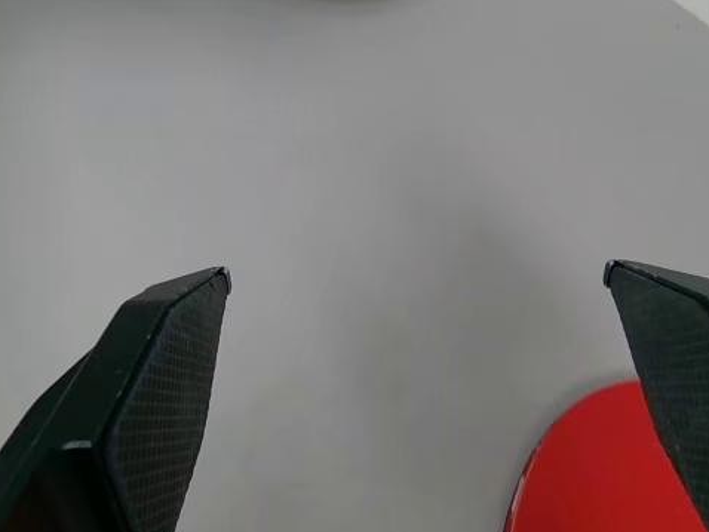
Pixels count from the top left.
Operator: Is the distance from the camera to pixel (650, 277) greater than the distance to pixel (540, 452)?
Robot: nope
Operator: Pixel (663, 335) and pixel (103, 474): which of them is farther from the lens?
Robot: pixel (663, 335)
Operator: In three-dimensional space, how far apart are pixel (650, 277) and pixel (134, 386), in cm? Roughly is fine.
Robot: 8
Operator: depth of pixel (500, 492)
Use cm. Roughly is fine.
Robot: 20
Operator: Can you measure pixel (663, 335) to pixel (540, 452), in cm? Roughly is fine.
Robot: 12
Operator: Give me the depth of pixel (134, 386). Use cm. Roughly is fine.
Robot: 7
